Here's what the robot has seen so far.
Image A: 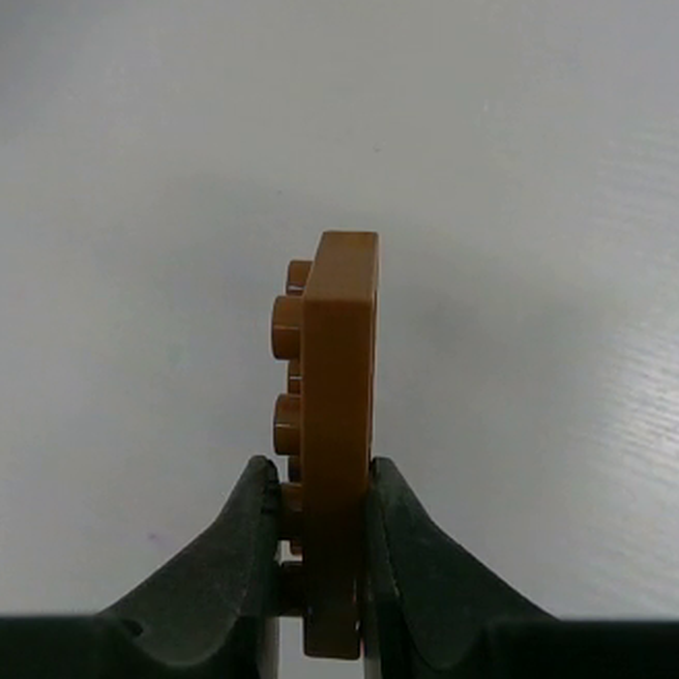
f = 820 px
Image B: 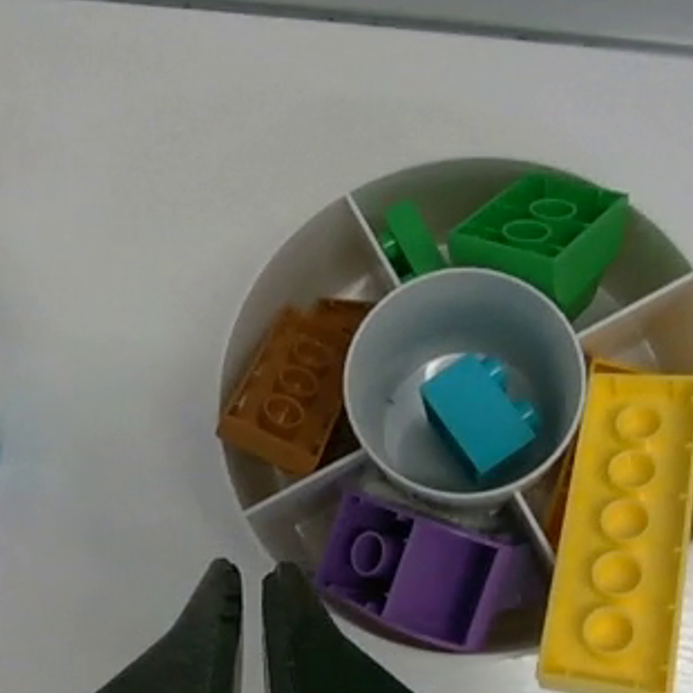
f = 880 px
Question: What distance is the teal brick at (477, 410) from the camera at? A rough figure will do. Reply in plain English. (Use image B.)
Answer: The teal brick at (477, 410) has a depth from the camera of 25 centimetres.

